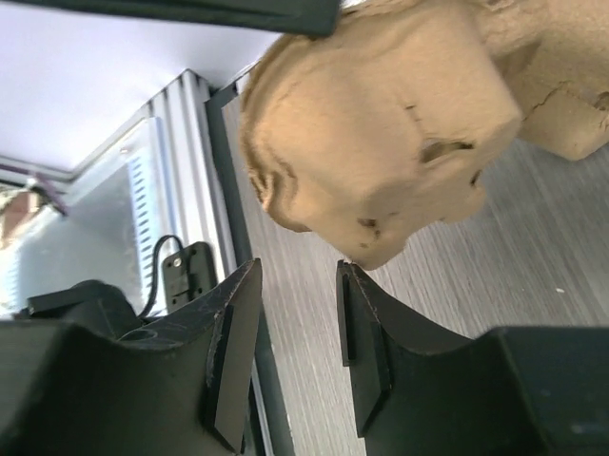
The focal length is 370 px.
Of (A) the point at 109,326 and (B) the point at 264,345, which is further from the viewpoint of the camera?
(B) the point at 264,345

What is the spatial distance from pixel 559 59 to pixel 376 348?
0.138m

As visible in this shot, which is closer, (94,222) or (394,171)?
(394,171)

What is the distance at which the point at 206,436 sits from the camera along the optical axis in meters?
0.079

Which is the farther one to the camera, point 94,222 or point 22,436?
point 94,222

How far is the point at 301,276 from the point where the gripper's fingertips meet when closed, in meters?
0.168

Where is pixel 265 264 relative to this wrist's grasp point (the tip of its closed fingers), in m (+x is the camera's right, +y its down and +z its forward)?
(-0.033, 0.016, 0.189)

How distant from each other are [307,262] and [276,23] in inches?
9.06

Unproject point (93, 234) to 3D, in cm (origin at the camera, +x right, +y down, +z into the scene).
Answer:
(-29.0, 0.9, 50.5)

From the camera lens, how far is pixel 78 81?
420 mm

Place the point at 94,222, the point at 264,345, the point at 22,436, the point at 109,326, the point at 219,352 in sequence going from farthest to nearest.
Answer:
1. the point at 94,222
2. the point at 264,345
3. the point at 109,326
4. the point at 219,352
5. the point at 22,436

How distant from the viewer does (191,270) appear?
0.375 m

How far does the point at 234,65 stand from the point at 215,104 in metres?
0.053

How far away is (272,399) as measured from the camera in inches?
12.43

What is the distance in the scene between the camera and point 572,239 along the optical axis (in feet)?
0.703

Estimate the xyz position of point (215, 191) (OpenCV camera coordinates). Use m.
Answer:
(-0.097, -0.039, 0.399)

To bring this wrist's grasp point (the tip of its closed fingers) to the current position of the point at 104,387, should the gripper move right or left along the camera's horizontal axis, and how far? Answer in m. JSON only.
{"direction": "left", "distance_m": 0.021}

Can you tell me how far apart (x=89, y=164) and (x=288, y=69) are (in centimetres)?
52.8

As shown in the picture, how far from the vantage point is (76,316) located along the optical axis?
25.6 centimetres

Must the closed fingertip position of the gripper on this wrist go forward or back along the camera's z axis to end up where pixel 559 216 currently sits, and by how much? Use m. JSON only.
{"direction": "forward", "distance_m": 0.070}

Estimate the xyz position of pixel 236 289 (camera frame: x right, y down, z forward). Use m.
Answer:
(-0.021, 0.018, 0.111)

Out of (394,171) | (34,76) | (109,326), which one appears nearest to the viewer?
(394,171)

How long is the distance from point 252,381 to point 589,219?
10.99 inches

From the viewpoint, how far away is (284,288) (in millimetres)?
323

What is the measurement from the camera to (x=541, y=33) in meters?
0.134

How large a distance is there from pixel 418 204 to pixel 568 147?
12.0cm

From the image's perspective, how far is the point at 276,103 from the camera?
0.117 m
